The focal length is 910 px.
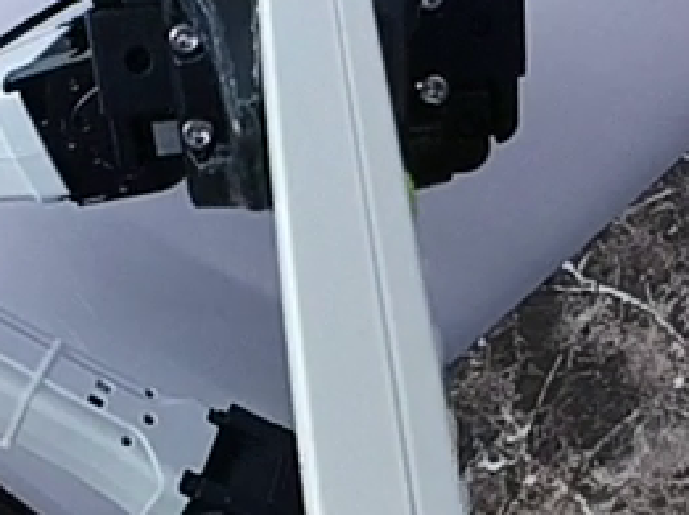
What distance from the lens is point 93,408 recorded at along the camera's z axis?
0.451 m

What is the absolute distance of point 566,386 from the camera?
550mm

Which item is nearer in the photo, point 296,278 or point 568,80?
point 296,278

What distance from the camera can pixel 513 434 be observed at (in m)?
0.554

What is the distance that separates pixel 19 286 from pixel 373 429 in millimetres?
620

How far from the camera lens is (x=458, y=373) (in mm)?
650

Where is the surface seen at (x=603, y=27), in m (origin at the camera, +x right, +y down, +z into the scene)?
(0.188, -0.168, 0.628)

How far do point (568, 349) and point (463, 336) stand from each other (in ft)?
0.448

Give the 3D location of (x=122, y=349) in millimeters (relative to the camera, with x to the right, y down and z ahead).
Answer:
(-172, 71, 685)

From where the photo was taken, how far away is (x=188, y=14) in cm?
17.0

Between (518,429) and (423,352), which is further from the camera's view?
(518,429)

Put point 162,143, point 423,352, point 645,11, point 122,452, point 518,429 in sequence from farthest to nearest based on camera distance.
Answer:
point 645,11 > point 518,429 > point 122,452 > point 162,143 > point 423,352

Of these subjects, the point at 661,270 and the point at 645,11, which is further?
the point at 645,11

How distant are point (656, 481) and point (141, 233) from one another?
400 mm

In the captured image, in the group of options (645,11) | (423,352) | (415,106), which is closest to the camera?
(423,352)

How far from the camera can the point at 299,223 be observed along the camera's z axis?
0.102 meters

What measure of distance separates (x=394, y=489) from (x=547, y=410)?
48.3 cm

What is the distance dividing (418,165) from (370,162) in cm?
10.2

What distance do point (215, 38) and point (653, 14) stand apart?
0.550m

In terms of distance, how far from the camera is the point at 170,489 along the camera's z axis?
1.467 feet

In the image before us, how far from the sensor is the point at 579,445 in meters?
0.504

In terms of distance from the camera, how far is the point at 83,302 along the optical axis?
668 mm

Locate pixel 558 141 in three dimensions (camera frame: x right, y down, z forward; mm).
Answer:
(158, -86, 654)
